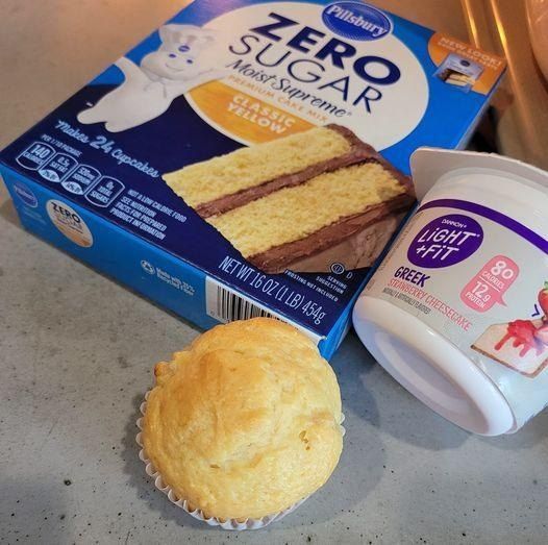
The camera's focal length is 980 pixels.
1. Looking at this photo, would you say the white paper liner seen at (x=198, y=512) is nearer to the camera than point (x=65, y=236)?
yep
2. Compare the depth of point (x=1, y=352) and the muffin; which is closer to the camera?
muffin
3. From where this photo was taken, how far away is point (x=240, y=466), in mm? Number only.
321
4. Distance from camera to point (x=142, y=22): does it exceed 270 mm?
yep
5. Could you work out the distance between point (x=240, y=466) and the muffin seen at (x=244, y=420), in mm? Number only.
15
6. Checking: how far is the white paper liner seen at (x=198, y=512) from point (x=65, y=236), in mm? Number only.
132
